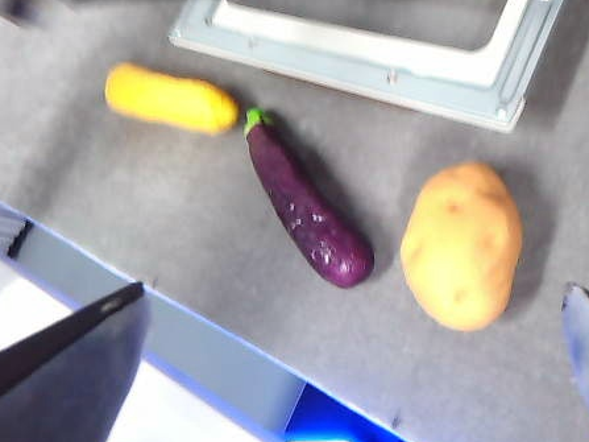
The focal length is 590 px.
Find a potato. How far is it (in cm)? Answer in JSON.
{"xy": [463, 238], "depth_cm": 31.3}
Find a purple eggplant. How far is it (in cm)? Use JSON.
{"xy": [331, 244], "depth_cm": 36.9}
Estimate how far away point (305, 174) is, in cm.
41.0
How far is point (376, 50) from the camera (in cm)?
40.4
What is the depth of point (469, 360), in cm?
35.0
